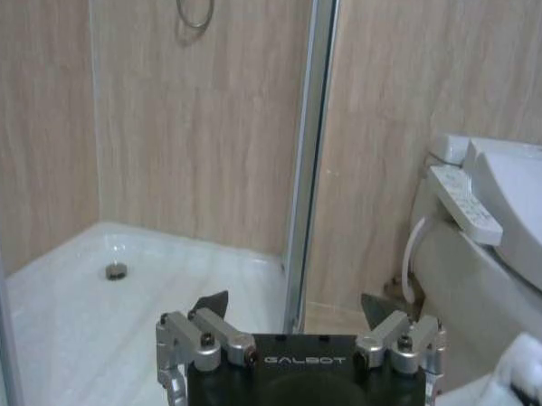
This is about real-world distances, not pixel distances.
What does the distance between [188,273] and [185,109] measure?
46.2 cm

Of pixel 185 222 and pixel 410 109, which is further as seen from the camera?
pixel 185 222

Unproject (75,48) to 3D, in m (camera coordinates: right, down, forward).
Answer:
(-0.675, -0.402, 1.047)

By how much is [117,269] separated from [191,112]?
505 mm

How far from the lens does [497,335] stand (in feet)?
2.086

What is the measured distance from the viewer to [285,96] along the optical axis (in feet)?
3.518

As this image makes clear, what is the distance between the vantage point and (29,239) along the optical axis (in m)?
0.952

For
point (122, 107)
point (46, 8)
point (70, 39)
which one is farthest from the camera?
point (122, 107)

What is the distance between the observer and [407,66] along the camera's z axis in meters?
1.010

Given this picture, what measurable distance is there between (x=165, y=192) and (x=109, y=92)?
343mm

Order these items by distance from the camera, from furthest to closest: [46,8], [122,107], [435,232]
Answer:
1. [122,107]
2. [46,8]
3. [435,232]

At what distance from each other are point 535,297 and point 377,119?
0.631 meters

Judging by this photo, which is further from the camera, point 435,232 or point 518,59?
point 518,59

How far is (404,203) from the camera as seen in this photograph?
110.0 cm

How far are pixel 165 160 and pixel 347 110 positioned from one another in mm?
712

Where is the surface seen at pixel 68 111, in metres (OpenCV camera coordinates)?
(-0.699, -0.237, 1.045)

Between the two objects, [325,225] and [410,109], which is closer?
[410,109]

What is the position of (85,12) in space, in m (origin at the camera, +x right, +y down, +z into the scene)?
(-0.658, -0.509, 1.074)

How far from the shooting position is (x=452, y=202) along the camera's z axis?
694mm

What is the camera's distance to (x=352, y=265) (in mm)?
1176

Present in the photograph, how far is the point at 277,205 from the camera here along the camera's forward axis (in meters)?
1.155

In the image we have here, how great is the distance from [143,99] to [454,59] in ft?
3.681

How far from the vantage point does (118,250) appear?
1158 millimetres
